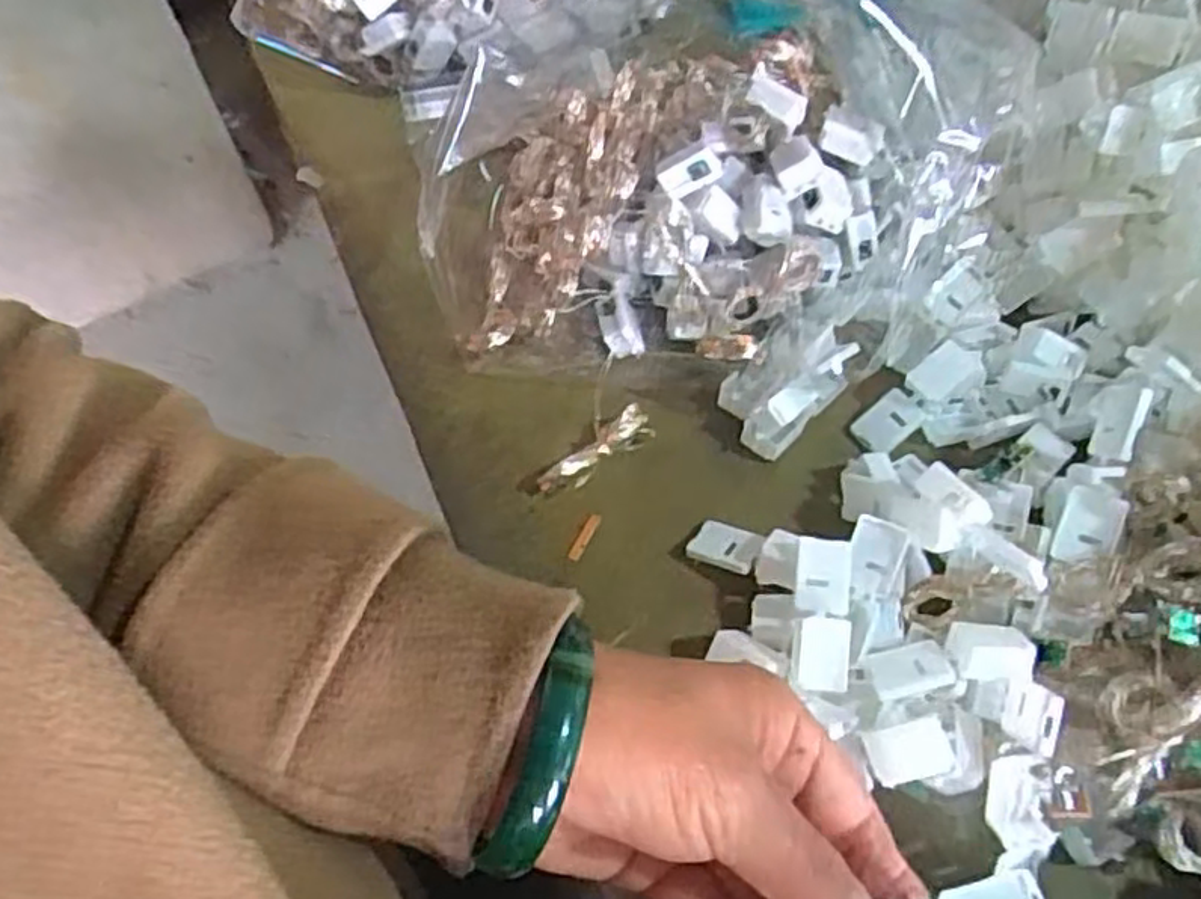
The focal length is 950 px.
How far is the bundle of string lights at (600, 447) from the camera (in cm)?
38.3
